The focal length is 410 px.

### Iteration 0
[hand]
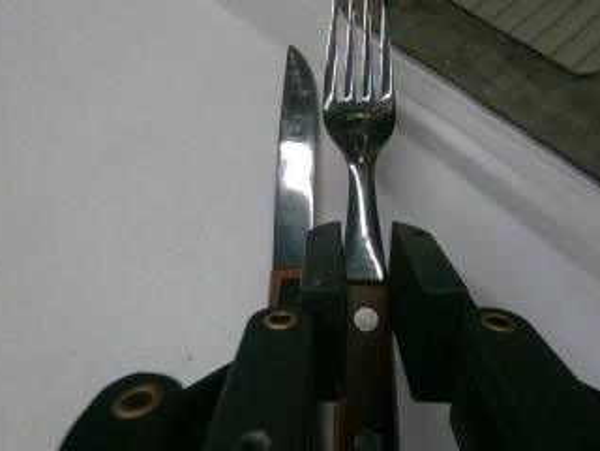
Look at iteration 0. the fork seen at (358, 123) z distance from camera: 0.121 m

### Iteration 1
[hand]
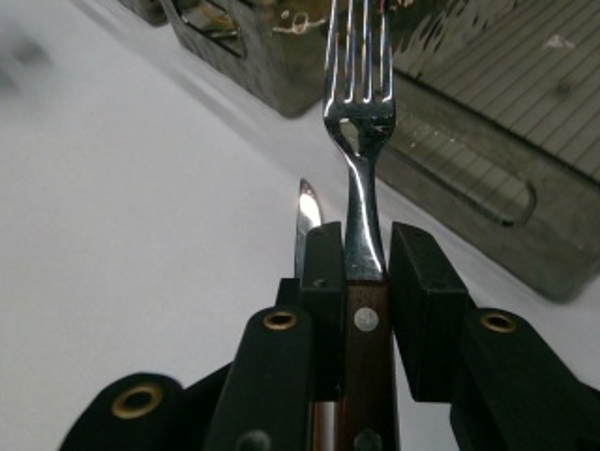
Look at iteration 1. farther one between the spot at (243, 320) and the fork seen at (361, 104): the spot at (243, 320)
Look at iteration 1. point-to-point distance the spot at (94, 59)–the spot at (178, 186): 0.183 m
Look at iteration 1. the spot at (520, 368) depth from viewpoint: 0.056 m
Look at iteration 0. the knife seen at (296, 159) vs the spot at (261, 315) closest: the spot at (261, 315)
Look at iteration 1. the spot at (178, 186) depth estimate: 0.255 m
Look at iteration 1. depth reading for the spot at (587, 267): 0.147 m
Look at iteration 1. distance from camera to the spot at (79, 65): 0.353 m
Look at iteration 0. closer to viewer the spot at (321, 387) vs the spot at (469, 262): the spot at (321, 387)
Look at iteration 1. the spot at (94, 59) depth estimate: 0.354 m
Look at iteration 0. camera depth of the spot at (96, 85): 0.187 m
